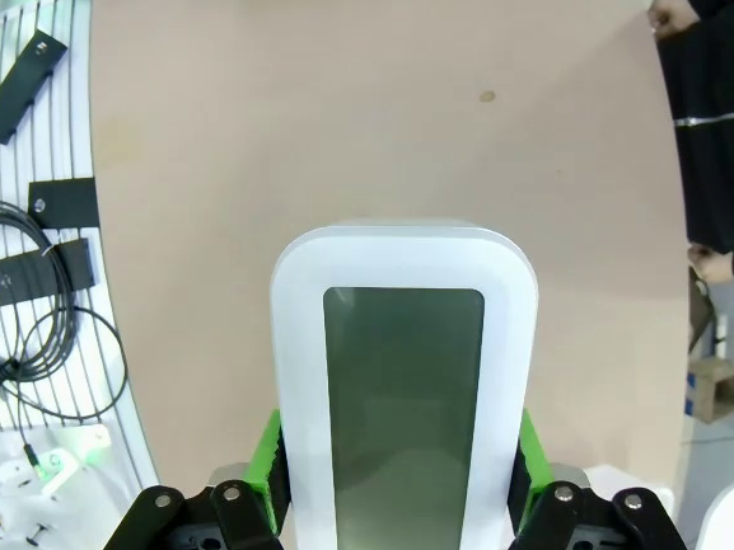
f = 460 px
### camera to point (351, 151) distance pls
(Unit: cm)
About 38.3 centimetres.

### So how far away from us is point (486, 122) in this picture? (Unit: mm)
About 398 millimetres.

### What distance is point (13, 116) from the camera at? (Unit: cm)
About 43.9 centimetres.

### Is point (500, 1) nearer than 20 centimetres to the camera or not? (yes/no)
No.

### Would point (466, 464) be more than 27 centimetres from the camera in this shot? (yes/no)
No.

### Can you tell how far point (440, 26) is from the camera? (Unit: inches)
About 15.1 inches.

